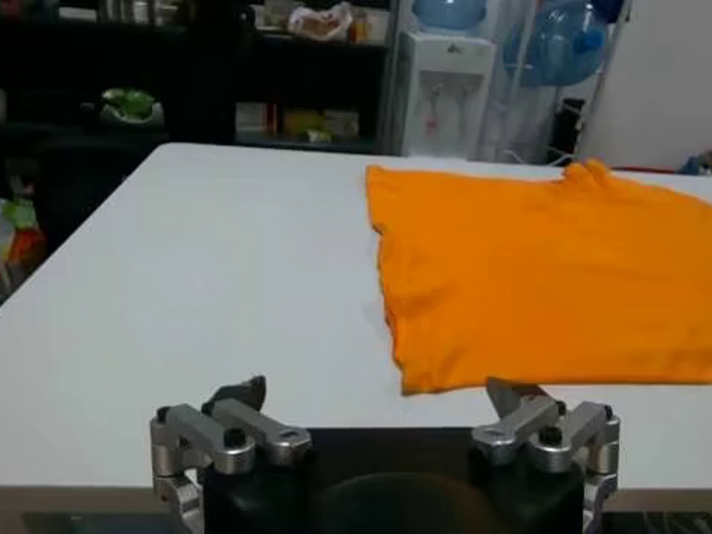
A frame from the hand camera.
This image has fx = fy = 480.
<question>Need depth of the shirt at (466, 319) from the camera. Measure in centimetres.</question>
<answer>Estimated at 41.0 cm.</answer>
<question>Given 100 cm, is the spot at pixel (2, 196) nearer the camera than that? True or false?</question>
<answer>false</answer>
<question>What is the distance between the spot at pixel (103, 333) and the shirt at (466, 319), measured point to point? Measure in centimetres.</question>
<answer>They're about 29.3 cm apart.</answer>
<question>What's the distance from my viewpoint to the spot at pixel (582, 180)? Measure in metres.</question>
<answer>Close to 0.715 m.</answer>
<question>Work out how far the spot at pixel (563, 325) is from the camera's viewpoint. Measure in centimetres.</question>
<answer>Close to 41.1 cm.</answer>
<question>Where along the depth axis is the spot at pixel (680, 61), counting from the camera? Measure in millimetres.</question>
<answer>2108 mm from the camera.</answer>
